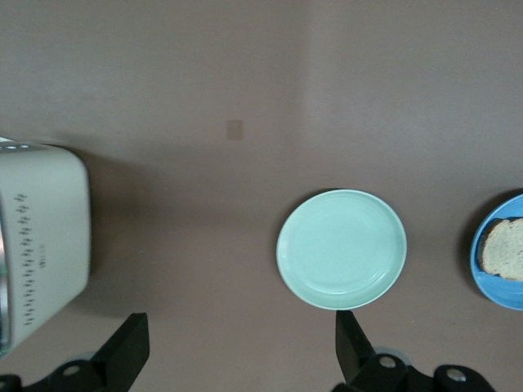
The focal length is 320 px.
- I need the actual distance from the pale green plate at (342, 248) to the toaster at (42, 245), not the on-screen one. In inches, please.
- Roughly 16.4 inches.
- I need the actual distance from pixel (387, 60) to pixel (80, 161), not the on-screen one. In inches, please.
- Roughly 18.6 inches.
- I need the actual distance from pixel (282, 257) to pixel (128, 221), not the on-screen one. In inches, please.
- Roughly 10.1 inches.
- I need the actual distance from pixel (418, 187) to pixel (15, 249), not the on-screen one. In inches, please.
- Roughly 21.3 inches.
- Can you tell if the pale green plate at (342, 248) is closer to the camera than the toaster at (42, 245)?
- No.
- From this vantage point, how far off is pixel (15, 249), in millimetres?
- Roughly 352 millimetres.
